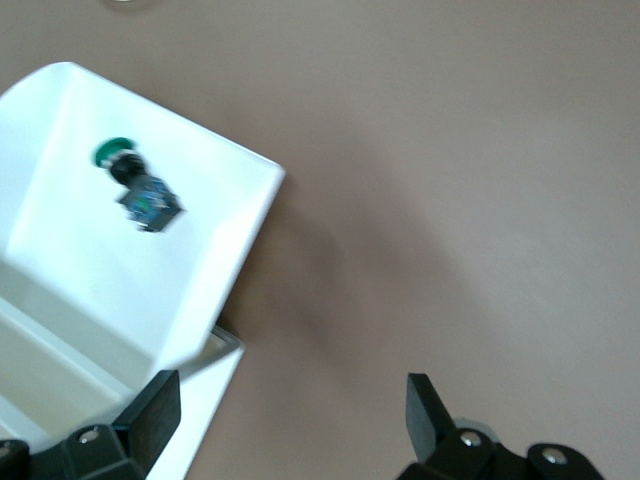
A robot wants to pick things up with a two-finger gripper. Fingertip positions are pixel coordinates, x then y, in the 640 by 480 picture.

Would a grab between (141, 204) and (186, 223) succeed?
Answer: No

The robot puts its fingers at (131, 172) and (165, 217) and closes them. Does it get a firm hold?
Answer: No

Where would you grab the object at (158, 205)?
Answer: [[120, 219], [171, 160]]

